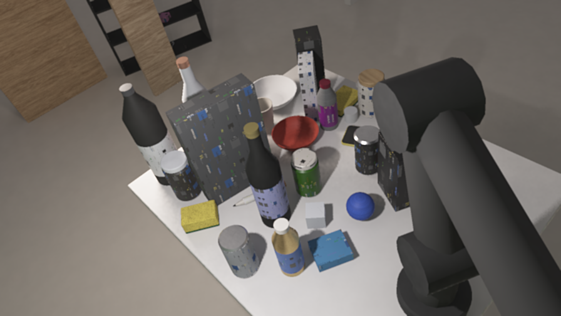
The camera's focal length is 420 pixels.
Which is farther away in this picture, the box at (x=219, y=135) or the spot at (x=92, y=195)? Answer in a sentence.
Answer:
Comparing how far the box at (x=219, y=135) and the spot at (x=92, y=195) are from the camera, the farther is the spot at (x=92, y=195).
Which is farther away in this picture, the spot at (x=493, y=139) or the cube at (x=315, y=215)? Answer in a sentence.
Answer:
Comparing how far the spot at (x=493, y=139) and the cube at (x=315, y=215) are from the camera, the farther is the spot at (x=493, y=139).
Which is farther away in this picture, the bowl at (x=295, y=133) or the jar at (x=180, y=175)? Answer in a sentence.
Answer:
Comparing how far the bowl at (x=295, y=133) and the jar at (x=180, y=175) are from the camera, the farther is the bowl.
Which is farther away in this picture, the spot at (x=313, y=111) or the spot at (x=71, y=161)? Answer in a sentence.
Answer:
Comparing how far the spot at (x=313, y=111) and the spot at (x=71, y=161) are from the camera, the farther is the spot at (x=71, y=161).
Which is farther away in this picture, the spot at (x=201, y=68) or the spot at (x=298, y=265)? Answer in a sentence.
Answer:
Comparing how far the spot at (x=201, y=68) and the spot at (x=298, y=265) are from the camera, the farther is the spot at (x=201, y=68).
